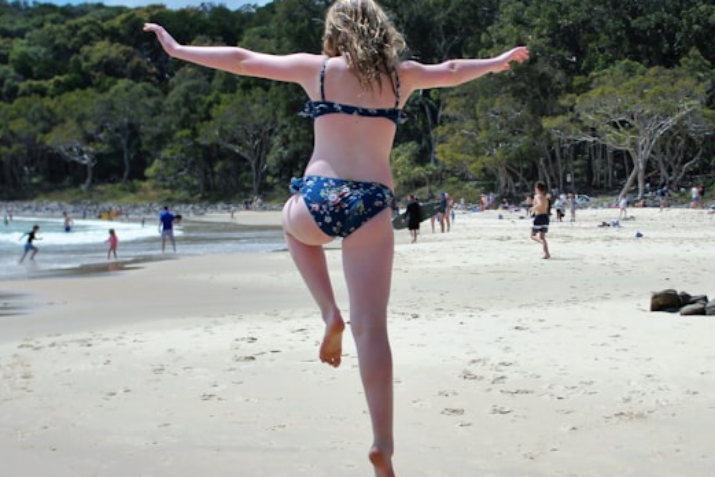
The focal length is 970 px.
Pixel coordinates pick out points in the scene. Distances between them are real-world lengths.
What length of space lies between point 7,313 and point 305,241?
14043mm

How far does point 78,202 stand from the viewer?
264 feet

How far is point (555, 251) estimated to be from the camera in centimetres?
2354

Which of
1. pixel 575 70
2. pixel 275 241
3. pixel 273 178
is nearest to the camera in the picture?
pixel 275 241

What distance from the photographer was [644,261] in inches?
792

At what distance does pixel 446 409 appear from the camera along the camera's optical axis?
25.4 feet

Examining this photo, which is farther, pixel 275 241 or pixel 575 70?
pixel 575 70

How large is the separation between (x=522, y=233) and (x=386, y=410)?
29260 mm

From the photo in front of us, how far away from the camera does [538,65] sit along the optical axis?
52.2 m

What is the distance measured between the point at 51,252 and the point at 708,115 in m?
30.7

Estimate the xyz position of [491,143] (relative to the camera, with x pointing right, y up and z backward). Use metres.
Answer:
(7.29, 5.18, -52.42)

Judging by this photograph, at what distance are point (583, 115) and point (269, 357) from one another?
124 feet

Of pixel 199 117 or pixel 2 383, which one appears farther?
pixel 199 117

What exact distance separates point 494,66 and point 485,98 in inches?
1961

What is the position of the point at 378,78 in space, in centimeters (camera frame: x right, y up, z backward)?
(7, 52, -317)

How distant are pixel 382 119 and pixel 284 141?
66.6 metres

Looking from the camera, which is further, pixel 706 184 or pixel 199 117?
pixel 199 117

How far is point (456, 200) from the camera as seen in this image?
183 feet

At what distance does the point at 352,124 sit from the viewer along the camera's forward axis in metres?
3.16

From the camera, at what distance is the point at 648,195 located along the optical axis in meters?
48.2

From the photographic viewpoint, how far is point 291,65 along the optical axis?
127 inches

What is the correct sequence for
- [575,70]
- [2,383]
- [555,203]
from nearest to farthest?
[2,383] < [555,203] < [575,70]

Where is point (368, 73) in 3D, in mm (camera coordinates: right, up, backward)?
(36, 541, -3164)
